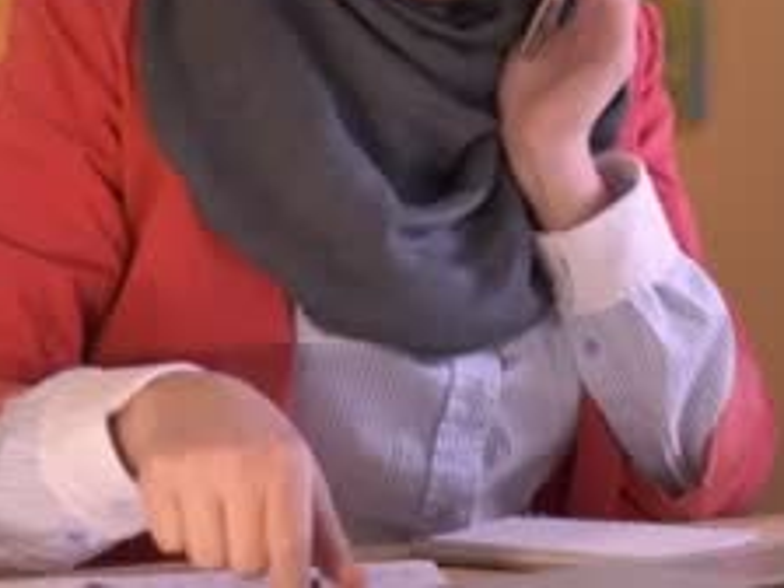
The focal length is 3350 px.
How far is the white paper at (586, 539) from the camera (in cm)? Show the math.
Edges: (418, 544), (759, 542)
Physical size: about 20.6 cm
Size in the image = sqrt((759 - 418)^2 + (544 - 542)^2) = 341 px
Distance = focal length * physical size / size in the image = 3350 * 20.6 / 341 = 202.4 cm
